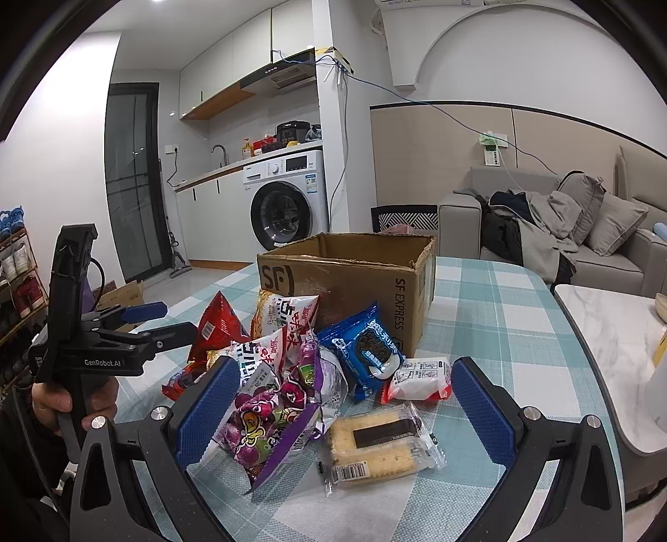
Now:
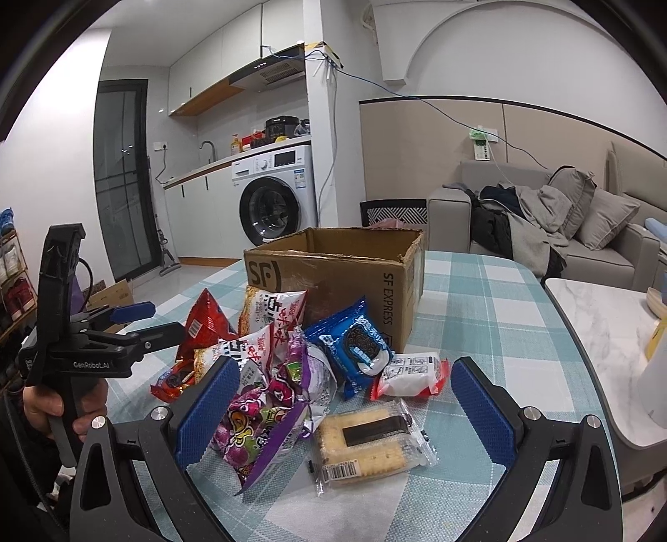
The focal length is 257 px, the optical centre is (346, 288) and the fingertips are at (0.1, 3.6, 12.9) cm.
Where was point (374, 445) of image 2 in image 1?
[384, 447]
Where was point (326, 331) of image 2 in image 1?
[338, 335]
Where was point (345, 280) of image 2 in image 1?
[358, 285]
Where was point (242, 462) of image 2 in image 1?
[253, 462]
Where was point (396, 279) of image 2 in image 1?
[407, 284]
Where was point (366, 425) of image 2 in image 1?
[376, 427]
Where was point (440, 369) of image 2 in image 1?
[449, 374]
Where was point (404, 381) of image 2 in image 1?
[415, 385]
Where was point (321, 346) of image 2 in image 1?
[333, 350]
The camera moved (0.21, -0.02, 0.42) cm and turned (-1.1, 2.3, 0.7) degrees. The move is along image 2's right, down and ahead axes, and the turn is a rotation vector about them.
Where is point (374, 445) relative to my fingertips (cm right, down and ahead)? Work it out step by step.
In image 1: (384, 447)
Lens distortion: too large to triangulate
Estimated depth ~ 15.3 cm
Right of the camera ~ 2.0 cm
Down from the camera ~ 10.9 cm
From the fingertips = (right, down, depth) - fingertips = (2.0, 10.9, 15.3) - (0.1, 3.6, 12.9) = (1.9, 7.3, 2.4) cm
Would the fingertips close on that exact spot? no
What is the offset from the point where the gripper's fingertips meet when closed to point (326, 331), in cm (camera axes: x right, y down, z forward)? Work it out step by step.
In image 1: (338, 335)
Lens distortion: small
With the camera's turn undone = (338, 335) rotated by (1.1, -2.3, -0.7) degrees = (328, 330)
Parallax in x = 328 - 326 = 2 px, too small to triangulate
Estimated depth ~ 21.3 cm
Right of the camera = (x - centre x) * depth / focal length = (326 - 346) * 21.3 / 257 = -1.7 cm
Down from the camera = (y - centre y) * depth / focal length = (331 - 288) * 21.3 / 257 = 3.6 cm
From the fingertips = (right, down, depth) - fingertips = (-1.7, 3.6, 21.3) - (0.1, 3.6, 12.9) = (-1.8, 0.0, 8.4) cm
Would the fingertips close on that exact spot? no
